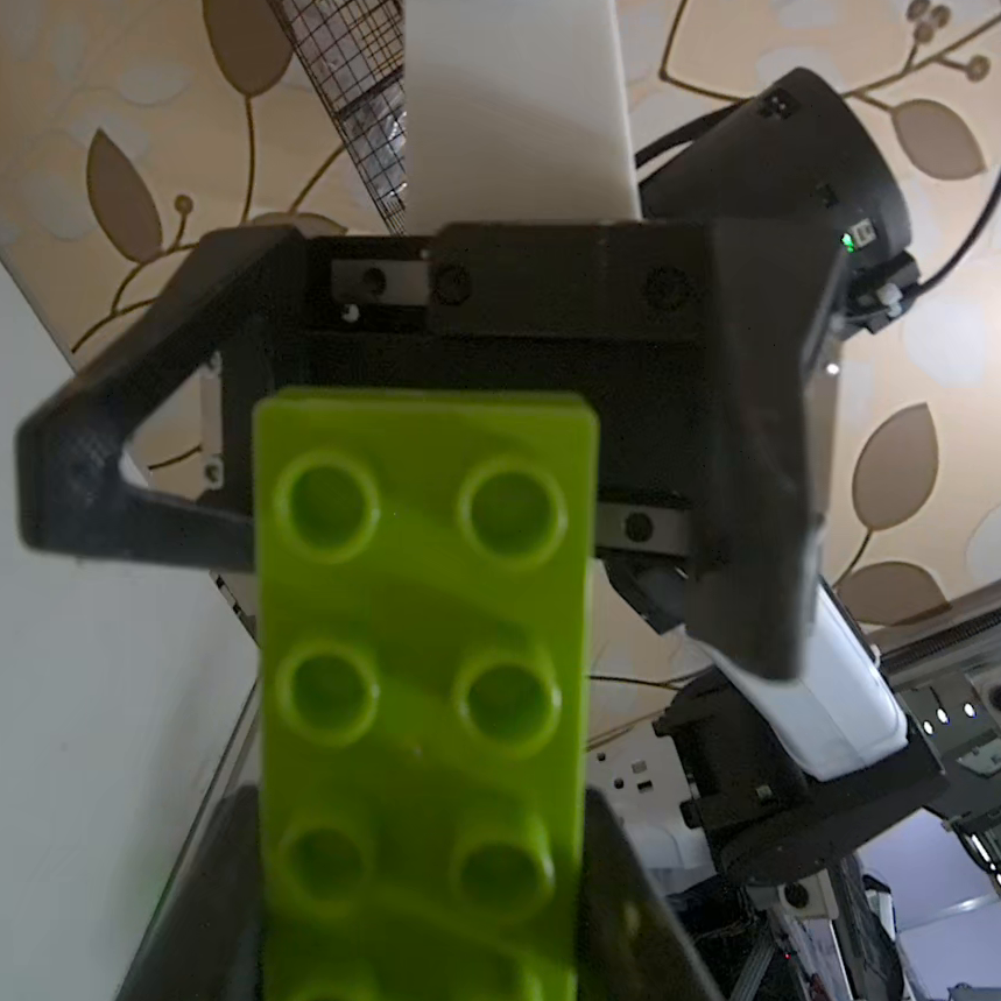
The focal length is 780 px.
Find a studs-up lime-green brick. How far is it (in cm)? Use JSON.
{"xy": [427, 497], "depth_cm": 7.1}
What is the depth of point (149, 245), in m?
0.703
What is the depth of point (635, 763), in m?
0.466
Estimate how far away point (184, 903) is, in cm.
7.4
